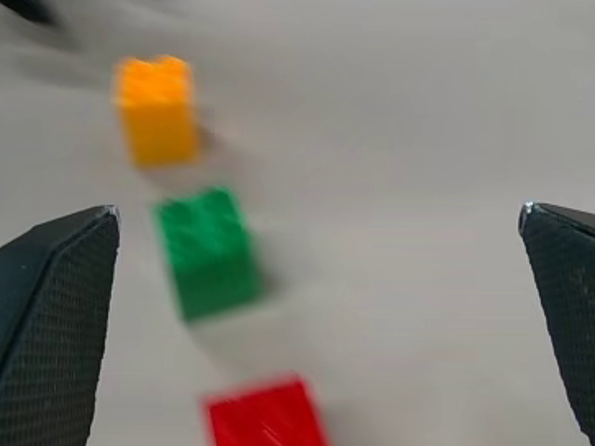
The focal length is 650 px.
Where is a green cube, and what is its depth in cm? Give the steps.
Location: (207, 240)
Opposite edges: (195, 195), (224, 309)
Apparent size = √((224 - 195)² + (309 - 195)²) = 118 px
Physical size ≈ 4.4 cm
Depth = focal length × physical size / apparent size = 650 × 4.4 / 118 = 24.2 cm
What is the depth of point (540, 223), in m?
0.095
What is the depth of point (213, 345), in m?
0.230
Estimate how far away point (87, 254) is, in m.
0.086
